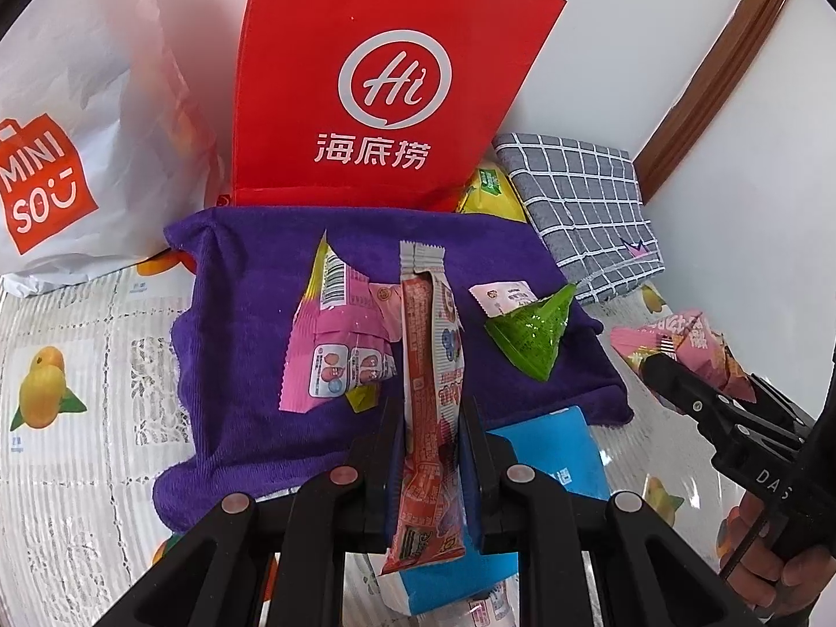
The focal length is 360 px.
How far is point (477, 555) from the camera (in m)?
0.145
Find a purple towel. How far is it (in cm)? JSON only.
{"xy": [254, 256], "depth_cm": 26.2}
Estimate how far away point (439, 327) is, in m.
0.101
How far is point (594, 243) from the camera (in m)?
0.420
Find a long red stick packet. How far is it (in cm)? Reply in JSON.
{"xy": [430, 521], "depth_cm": 10.0}
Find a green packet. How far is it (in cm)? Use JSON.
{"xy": [526, 333], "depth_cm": 28.3}
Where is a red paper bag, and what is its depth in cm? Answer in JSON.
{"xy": [388, 47], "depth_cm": 18.6}
